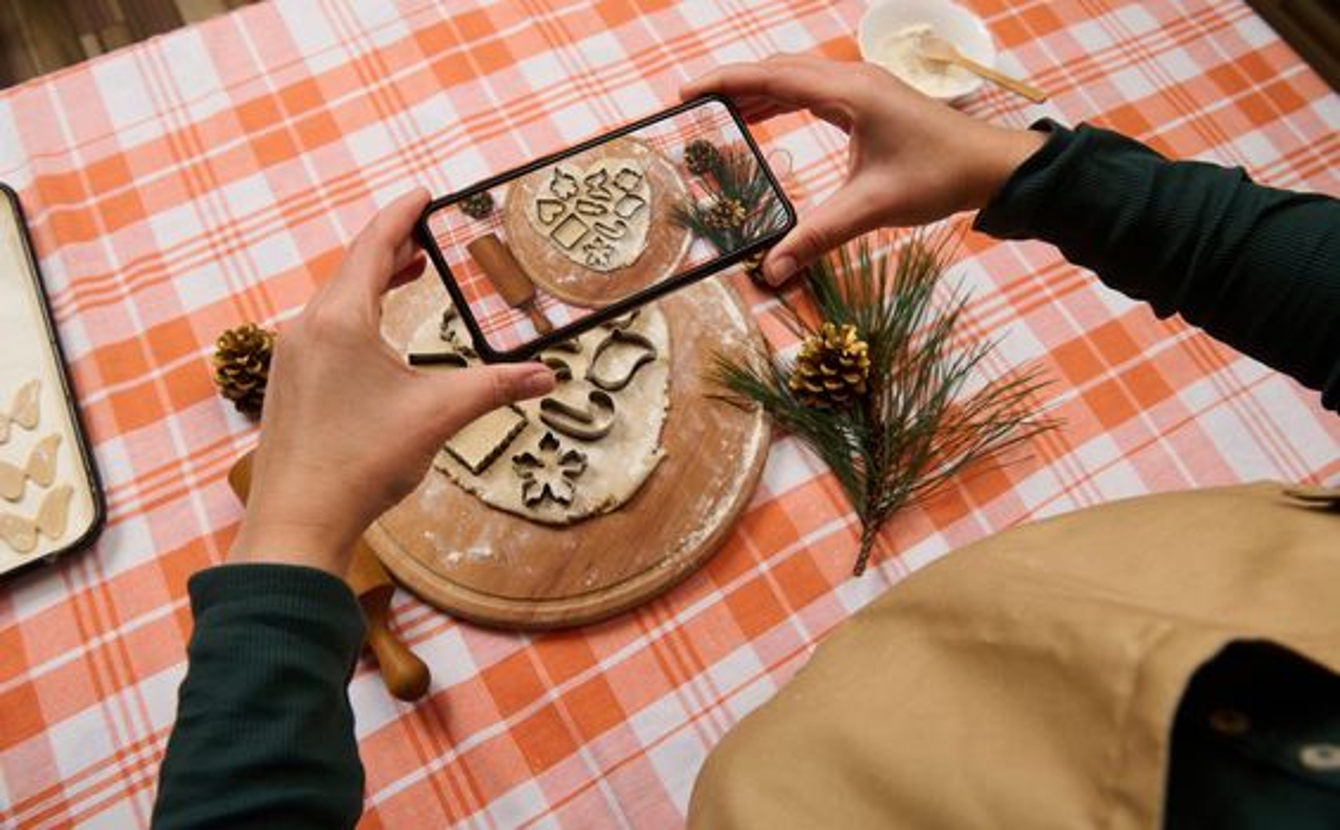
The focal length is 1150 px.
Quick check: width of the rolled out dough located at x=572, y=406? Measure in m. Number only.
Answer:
0.190
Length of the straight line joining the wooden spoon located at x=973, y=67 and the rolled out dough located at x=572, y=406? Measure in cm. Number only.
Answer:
50.3
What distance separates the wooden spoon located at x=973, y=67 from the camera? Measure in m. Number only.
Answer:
1.060
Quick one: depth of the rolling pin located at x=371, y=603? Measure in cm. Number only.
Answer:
81.9
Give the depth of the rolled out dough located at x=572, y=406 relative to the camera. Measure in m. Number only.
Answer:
0.885
